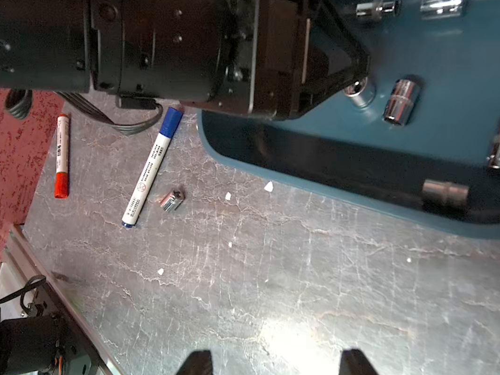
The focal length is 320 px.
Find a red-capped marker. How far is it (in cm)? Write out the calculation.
Pixel: (61, 186)
Edge pixels: (61, 198), (62, 113)
Apparent size = sqrt((62 - 61)^2 + (198 - 113)^2) = 85 px
Real size: about 14.6 cm
Distance from the camera = focal length * real size / apparent size = 320 * 14.6 / 85 = 55.0 cm
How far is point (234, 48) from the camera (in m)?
0.153
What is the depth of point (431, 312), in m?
0.195
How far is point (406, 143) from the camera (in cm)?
22.0
